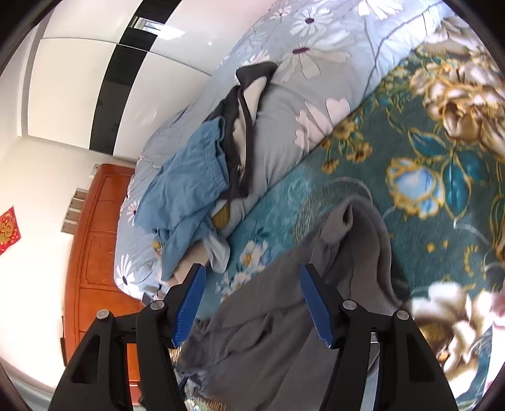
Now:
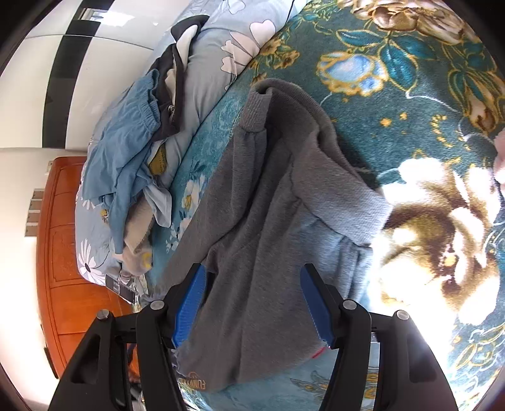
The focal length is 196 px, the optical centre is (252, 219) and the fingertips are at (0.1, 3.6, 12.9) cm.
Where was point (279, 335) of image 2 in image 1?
[312, 387]
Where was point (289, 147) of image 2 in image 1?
[352, 254]
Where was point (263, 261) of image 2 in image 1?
[315, 338]
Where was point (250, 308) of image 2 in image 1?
[295, 364]
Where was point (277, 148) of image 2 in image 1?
[343, 254]
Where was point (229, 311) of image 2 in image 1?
[274, 361]
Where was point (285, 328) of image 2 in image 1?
[319, 383]
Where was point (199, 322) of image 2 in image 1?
[239, 360]
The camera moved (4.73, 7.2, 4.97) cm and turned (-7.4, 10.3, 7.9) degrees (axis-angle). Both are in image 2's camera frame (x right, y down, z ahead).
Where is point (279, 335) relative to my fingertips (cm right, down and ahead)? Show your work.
Match in image 1: (312, 387)
Lens distortion: too large to triangulate
Estimated depth ~ 17.3 cm
Right of the camera ~ 2.7 cm
Down from the camera ~ 11.8 cm
From the fingertips = (right, down, depth) - fingertips = (2.7, 11.8, 17.3) - (0.1, 3.6, 12.9) = (2.6, 8.2, 4.4) cm
Between the fingers? no
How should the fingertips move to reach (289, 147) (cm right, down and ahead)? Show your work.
Match in image 1: (352, 254)
Lens distortion: too large to triangulate
Estimated depth ~ 18.5 cm
Right of the camera ~ 3.7 cm
Down from the camera ~ -7.3 cm
From the fingertips = (right, down, depth) - fingertips = (3.7, -7.3, 18.5) - (0.1, 3.6, 12.9) = (3.6, -10.9, 5.6) cm
Between the fingers? no
